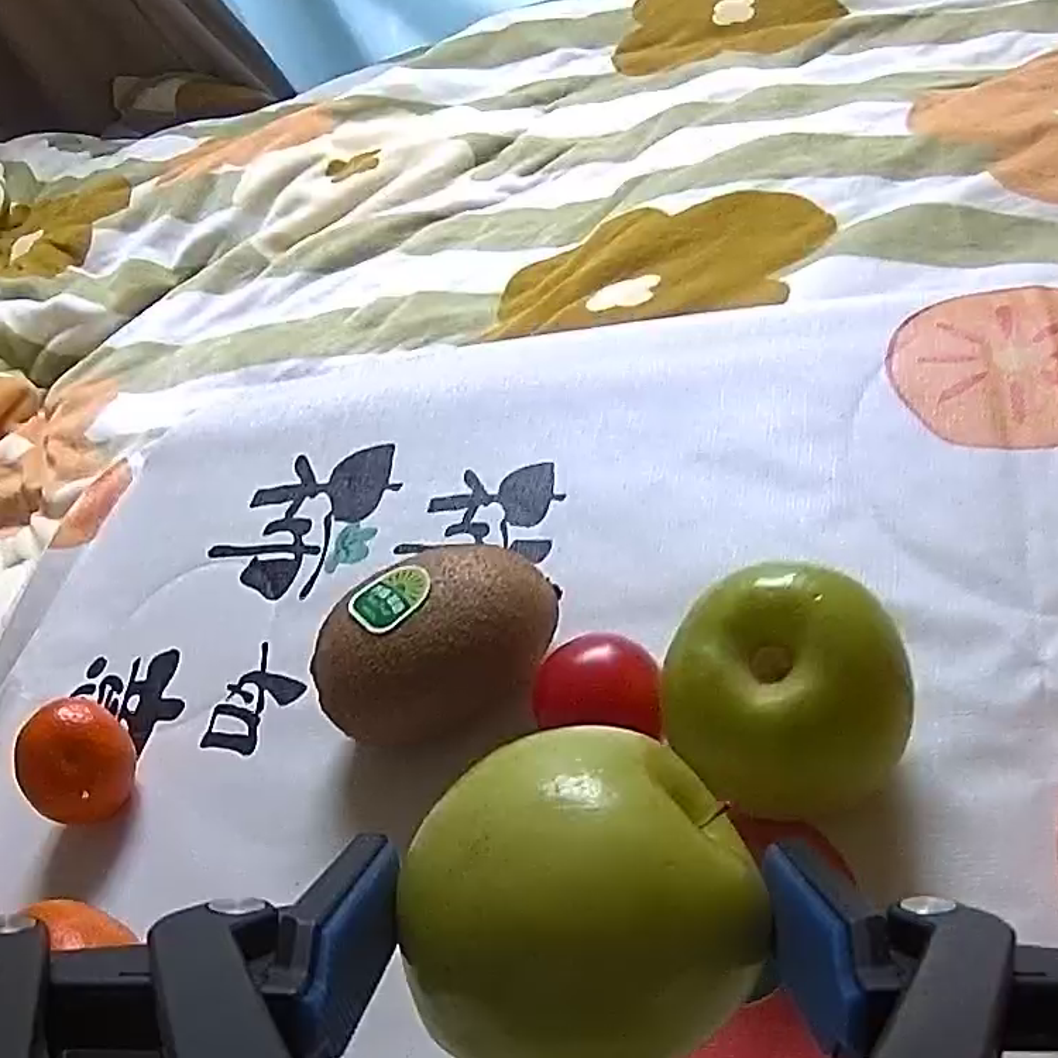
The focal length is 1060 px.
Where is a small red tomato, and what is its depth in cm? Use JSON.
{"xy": [596, 683], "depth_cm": 23.5}
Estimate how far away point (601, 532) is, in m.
0.299
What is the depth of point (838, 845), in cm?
21.4
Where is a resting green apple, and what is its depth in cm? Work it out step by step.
Pixel: (789, 690)
Endpoints: (659, 691), (913, 691)
Span in pixels = 913 - 659 = 254 px
Actual span: about 5.0 cm
Depth = focal length * actual span / span in pixels = 1060 * 5.0 / 254 = 20.9 cm
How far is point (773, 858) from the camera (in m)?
0.125
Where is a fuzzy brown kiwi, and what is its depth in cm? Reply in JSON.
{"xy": [436, 643], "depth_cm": 24.6}
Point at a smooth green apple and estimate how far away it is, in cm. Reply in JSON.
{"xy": [581, 906], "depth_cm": 11.3}
